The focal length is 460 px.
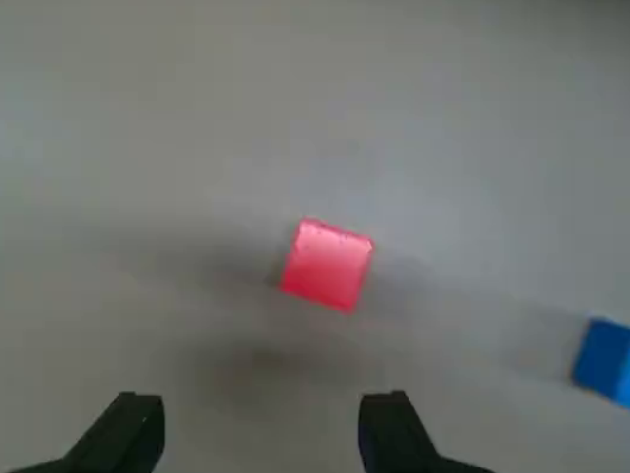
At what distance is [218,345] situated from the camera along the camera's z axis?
0.344m

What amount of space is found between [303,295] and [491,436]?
18.3 centimetres

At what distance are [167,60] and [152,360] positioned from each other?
229 mm

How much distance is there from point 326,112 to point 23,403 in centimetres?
32.8

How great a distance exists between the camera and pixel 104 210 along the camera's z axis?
0.346m

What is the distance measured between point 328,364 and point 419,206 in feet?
0.444

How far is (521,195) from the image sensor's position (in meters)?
0.341

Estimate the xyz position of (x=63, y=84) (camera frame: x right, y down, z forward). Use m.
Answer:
(-0.193, -0.116, 0.347)

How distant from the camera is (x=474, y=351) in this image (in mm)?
341

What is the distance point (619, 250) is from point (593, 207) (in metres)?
0.036

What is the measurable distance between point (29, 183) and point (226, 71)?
17.6 centimetres

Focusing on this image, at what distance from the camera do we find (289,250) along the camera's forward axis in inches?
13.53

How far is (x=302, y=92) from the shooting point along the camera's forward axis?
34.4 centimetres

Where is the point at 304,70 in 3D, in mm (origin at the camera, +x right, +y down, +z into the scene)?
(-8, -122, 343)

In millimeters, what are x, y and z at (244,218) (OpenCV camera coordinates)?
(-53, -14, 344)

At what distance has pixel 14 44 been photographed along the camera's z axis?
0.347 meters

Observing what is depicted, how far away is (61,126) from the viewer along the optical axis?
1.137 feet

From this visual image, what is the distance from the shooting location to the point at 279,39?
0.344 metres
